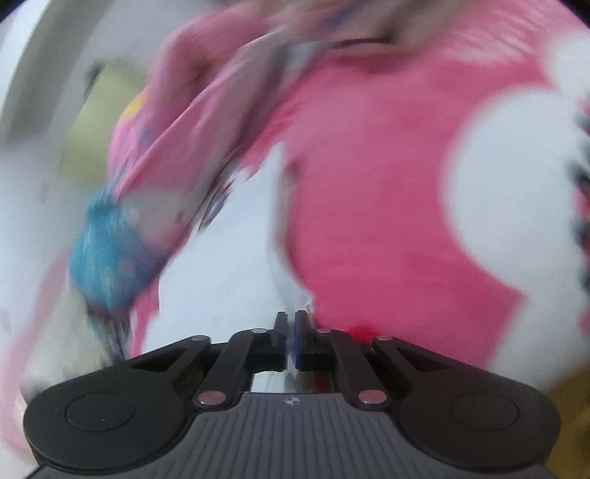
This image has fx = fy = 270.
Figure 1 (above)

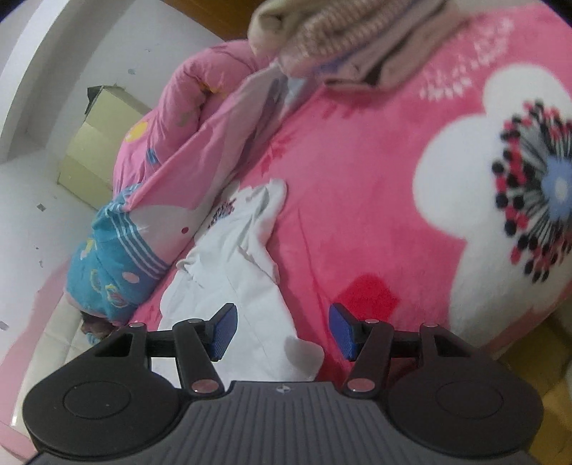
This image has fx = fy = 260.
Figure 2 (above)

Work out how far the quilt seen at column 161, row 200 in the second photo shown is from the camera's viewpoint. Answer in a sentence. The quilt seen at column 161, row 200 in the second photo shown is at a depth of 22.5 in.
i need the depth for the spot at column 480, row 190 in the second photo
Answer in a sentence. The spot at column 480, row 190 in the second photo is at a depth of 5.3 in.
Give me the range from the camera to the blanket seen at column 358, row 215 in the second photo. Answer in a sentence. The blanket seen at column 358, row 215 in the second photo has a depth from the camera of 8.6 in.
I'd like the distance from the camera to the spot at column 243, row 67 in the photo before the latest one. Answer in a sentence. The distance from the camera to the spot at column 243, row 67 in the photo before the latest one is 17.0 in.
